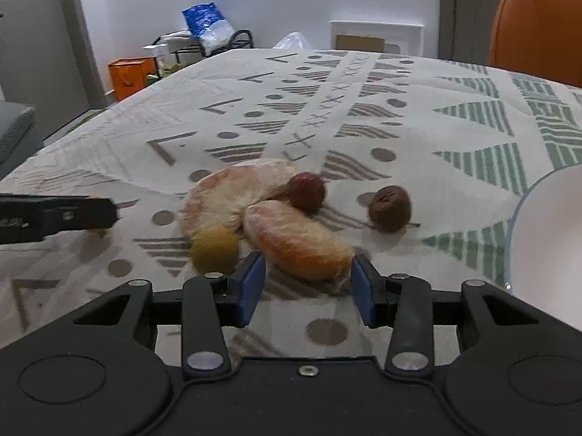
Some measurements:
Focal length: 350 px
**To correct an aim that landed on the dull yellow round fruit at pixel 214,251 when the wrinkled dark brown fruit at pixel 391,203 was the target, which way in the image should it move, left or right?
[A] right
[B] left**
[A]

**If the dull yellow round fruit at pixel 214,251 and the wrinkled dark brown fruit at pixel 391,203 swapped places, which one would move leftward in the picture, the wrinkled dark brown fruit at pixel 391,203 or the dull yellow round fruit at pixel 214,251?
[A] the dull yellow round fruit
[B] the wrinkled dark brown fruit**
[B]

